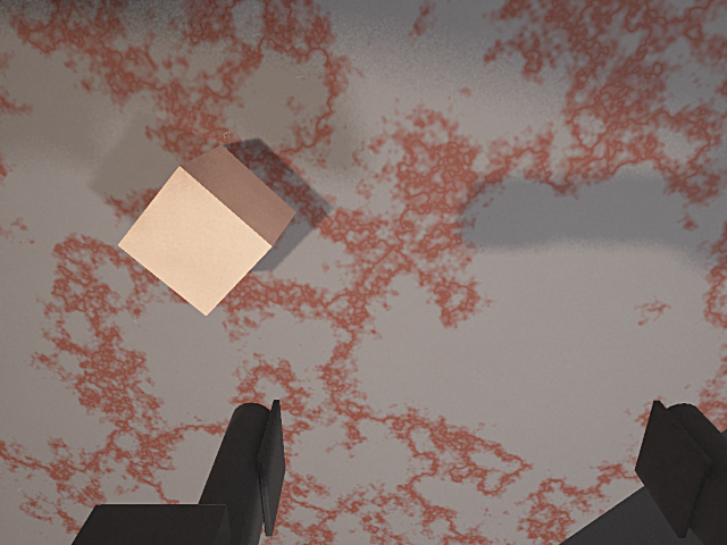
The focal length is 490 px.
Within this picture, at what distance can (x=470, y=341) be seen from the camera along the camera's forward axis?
0.232m

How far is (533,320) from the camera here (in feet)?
0.737

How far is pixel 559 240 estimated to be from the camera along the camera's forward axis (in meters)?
0.208

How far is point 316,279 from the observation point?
226mm

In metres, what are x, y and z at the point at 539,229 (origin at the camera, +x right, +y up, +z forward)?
(0.074, 0.018, 0.207)

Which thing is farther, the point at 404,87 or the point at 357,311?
the point at 357,311

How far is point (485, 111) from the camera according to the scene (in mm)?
190

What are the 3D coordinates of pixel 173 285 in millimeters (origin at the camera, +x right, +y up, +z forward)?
(-72, -5, 186)

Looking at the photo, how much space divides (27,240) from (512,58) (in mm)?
227

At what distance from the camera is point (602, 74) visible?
0.594 ft

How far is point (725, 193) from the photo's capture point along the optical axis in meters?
0.194

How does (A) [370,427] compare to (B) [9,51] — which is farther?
(A) [370,427]

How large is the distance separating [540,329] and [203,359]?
0.165m

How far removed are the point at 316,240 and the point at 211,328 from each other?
0.072 meters

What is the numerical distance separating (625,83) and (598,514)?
0.223 metres

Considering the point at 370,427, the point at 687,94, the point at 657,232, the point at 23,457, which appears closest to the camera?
the point at 687,94

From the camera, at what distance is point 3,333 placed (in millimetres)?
255

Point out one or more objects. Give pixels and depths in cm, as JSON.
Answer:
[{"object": "block", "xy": [207, 227], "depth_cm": 17.5}]
